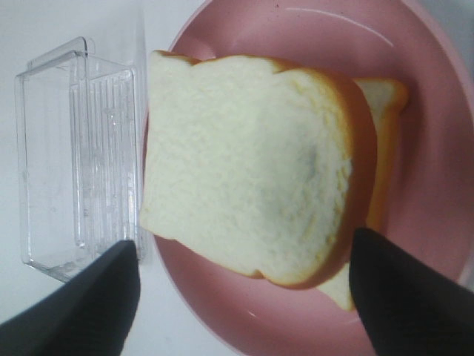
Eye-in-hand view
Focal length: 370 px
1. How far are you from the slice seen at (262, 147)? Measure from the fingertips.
5.4 cm
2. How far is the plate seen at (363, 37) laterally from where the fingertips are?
6.0 cm right
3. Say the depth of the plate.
17.3 cm
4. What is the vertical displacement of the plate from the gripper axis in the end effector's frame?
6.6 cm up
